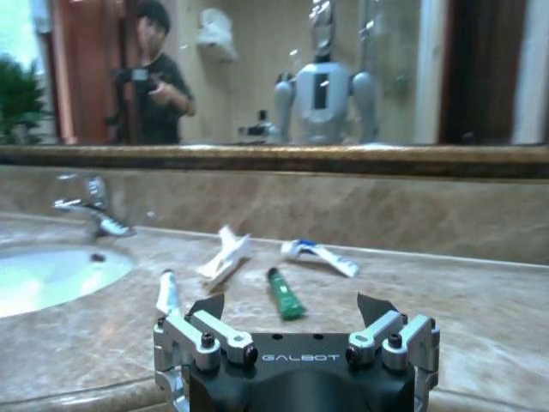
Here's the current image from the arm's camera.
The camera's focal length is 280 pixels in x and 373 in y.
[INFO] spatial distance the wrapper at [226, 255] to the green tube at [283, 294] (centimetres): 13.1
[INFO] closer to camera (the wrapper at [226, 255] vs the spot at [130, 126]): wrapper at [226, 255]
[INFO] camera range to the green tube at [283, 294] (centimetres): 41.3
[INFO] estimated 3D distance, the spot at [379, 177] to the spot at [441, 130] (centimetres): 118.5
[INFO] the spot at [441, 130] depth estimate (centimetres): 154.0
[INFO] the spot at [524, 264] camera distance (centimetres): 55.2
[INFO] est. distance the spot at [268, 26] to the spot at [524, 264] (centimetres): 284.7
